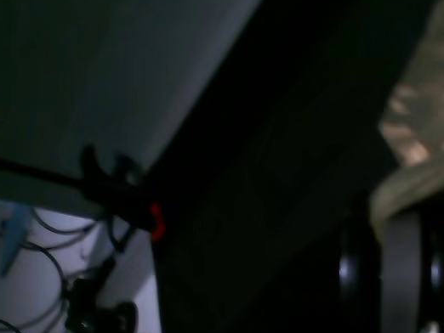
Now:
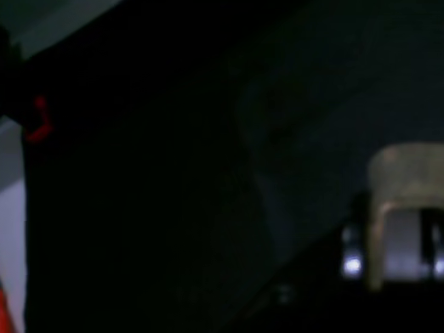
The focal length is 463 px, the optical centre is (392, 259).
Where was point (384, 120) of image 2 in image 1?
[348, 180]
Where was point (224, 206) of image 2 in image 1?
[258, 276]
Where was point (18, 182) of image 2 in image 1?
[151, 273]
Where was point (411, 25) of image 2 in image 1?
[361, 80]
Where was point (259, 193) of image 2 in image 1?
[277, 262]
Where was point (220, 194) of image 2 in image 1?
[256, 267]
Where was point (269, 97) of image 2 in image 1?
[277, 174]
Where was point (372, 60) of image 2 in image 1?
[337, 123]
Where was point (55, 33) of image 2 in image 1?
[157, 147]
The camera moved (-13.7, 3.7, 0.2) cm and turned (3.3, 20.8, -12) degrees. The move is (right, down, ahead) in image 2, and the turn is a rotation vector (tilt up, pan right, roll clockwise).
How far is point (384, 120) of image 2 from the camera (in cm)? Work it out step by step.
In image 1: (348, 180)
Lens distortion: small
With the camera's turn undone = (348, 180) rotated by (-3.3, -20.8, 12) degrees = (184, 174)
Shift in x = 184 - 384 = -200 px
Pixels from centre = 184 - 392 = -208 px
Depth = (focal length · move right - pixels from centre · move ahead) / shift = (463 · (-13.7) - (-208) · 0.2) / (-200) = (-6343.1 - (-41.6)) / (-200) = -6301.5 / (-200) = 31.5 cm
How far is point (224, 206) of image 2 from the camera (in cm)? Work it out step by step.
In image 1: (258, 276)
Lens distortion: small
With the camera's turn undone = (258, 276) rotated by (-3.3, -20.8, 12) degrees = (41, 255)
Shift in x = 41 - 224 = -183 px
Pixels from centre = 41 - 392 = -351 px
Depth = (focal length · move right - pixels from centre · move ahead) / shift = (463 · (-13.7) - (-351) · 0.2) / (-183) = (-6343.1 - (-70.2)) / (-183) = -6272.9 / (-183) = 34.3 cm
